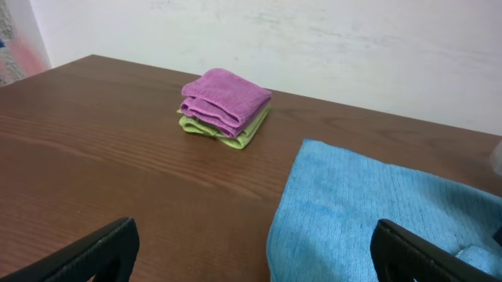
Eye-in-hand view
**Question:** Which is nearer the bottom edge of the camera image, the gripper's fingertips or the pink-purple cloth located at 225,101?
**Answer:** The gripper's fingertips are closer to the bottom edge than the pink-purple cloth located at 225,101.

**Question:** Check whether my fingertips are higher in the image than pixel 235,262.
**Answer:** Yes.

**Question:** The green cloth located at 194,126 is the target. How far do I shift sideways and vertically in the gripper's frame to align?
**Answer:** It's 10 centimetres to the left and 9 centimetres down in the gripper's frame.

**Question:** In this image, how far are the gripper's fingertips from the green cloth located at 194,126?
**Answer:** My estimate: 34 centimetres.

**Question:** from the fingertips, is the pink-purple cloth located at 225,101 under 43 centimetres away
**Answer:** yes

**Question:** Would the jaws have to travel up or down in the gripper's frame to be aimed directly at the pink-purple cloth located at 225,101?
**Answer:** Move the gripper down.

